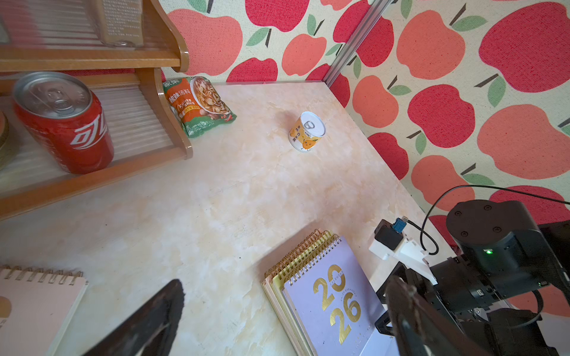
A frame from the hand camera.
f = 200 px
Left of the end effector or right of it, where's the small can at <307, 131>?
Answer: right
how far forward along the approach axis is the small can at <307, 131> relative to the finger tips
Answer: roughly 39.5 centimetres
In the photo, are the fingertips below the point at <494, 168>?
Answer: yes
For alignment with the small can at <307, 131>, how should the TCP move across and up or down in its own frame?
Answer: right 6.2 centimetres; down 3.9 centimetres
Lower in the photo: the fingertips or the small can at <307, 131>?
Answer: the fingertips
